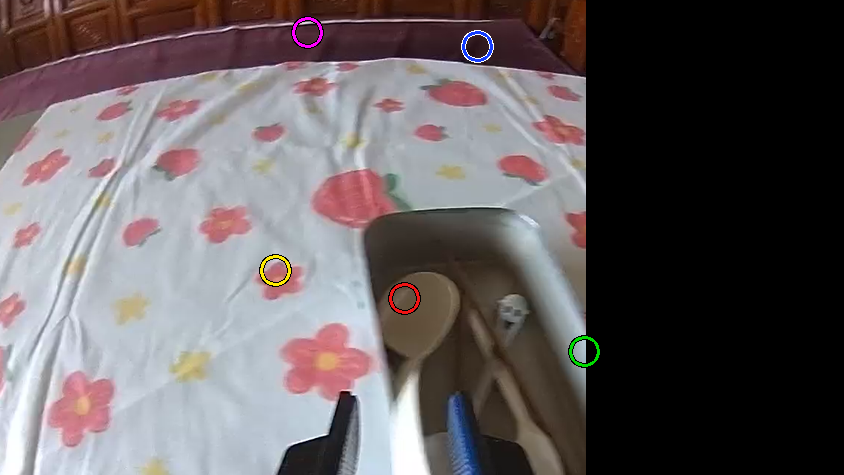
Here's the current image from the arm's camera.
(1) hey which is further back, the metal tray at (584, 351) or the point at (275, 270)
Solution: The point at (275, 270).
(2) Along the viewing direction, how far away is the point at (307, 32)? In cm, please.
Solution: 102.5 centimetres.
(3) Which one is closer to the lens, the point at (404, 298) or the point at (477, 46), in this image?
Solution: The point at (404, 298).
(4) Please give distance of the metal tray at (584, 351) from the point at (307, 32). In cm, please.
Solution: 99.5 centimetres.
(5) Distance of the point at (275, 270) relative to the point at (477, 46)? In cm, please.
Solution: 86.2 centimetres.
